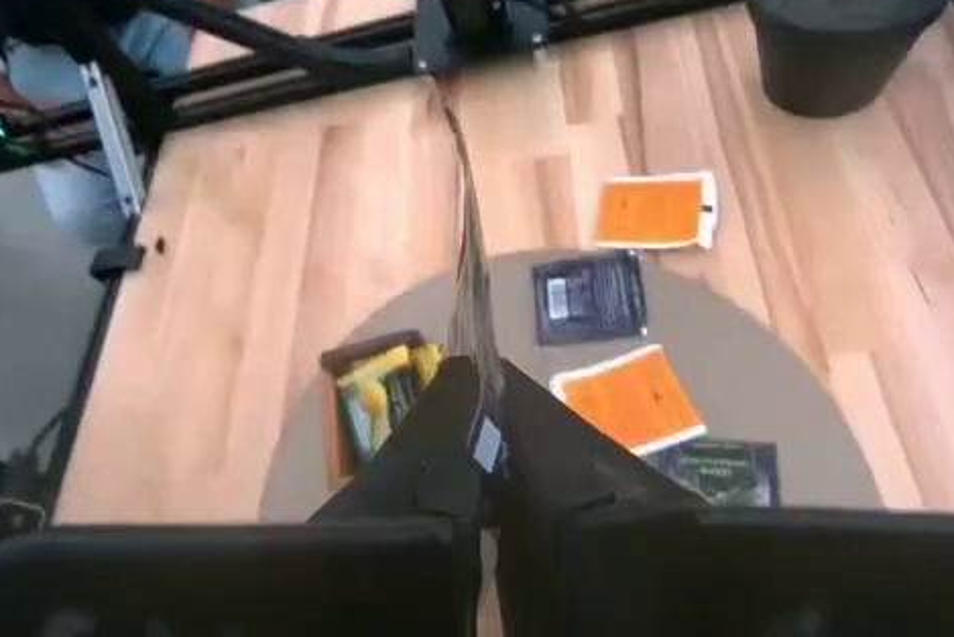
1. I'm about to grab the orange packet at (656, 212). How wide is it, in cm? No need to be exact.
8
